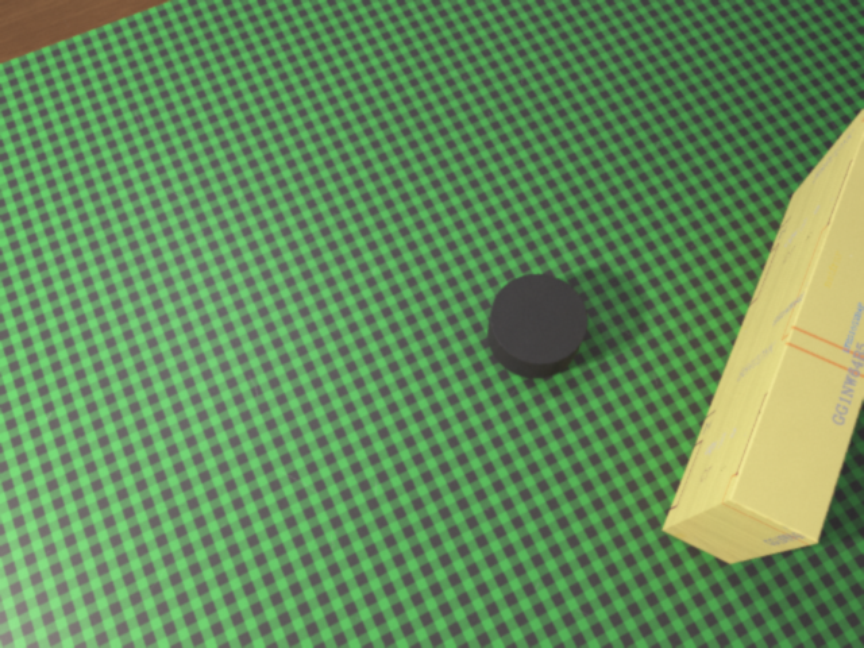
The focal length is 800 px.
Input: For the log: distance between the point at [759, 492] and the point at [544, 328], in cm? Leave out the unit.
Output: 14.4
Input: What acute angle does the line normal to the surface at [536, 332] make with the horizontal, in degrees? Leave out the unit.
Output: 90
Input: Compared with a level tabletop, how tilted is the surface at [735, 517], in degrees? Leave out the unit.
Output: 90
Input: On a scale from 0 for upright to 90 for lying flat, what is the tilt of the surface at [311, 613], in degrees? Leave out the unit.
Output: 90
